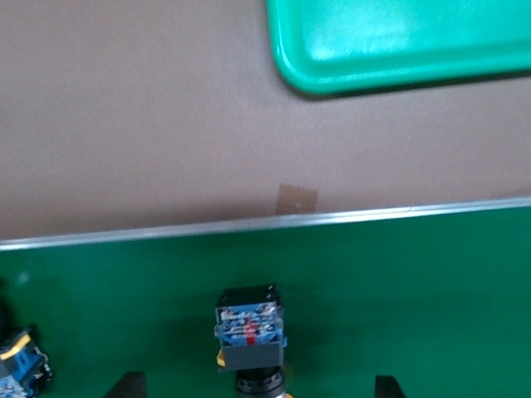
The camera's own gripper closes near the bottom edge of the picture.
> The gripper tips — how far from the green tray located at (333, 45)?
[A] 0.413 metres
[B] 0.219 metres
[B] 0.219 metres
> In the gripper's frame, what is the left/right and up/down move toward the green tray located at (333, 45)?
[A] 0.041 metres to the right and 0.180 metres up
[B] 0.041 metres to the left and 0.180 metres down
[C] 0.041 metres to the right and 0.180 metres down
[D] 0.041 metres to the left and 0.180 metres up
[A] 0.041 metres to the right and 0.180 metres up
